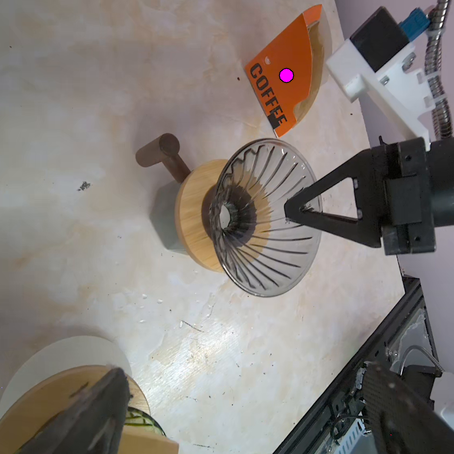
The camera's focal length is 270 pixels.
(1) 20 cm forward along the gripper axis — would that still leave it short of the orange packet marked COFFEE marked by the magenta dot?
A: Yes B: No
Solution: A
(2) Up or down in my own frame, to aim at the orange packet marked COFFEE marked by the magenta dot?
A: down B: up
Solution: B
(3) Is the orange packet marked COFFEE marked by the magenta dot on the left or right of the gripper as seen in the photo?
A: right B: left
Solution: A
